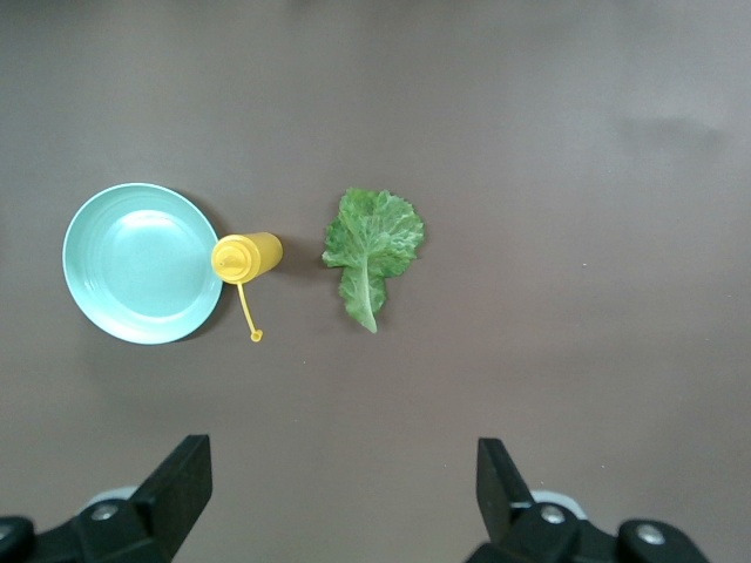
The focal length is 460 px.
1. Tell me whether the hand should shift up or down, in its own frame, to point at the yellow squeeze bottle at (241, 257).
up
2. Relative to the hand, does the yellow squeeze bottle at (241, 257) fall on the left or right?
left
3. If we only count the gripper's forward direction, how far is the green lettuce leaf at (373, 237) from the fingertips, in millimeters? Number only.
397
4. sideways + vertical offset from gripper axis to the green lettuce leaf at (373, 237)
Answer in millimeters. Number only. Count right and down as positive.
9, -70
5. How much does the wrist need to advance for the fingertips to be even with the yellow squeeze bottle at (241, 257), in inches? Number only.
10.6
